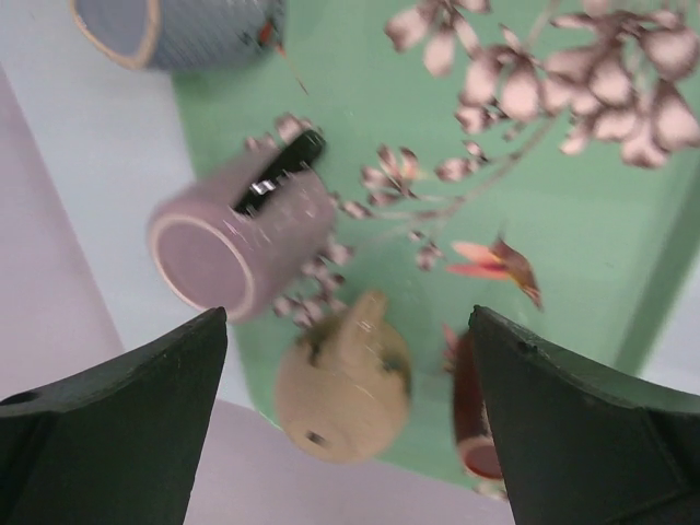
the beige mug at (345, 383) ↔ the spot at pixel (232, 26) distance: 20.9 centimetres
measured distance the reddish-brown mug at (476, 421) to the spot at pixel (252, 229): 16.6 centimetres
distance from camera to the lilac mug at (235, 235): 22.0 centimetres
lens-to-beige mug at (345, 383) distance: 27.4 centimetres
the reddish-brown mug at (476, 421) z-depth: 24.5 centimetres
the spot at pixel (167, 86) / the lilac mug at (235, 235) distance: 14.4 centimetres
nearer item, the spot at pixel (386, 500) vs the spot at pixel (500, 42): the spot at pixel (500, 42)
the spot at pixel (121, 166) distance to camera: 34.6 centimetres
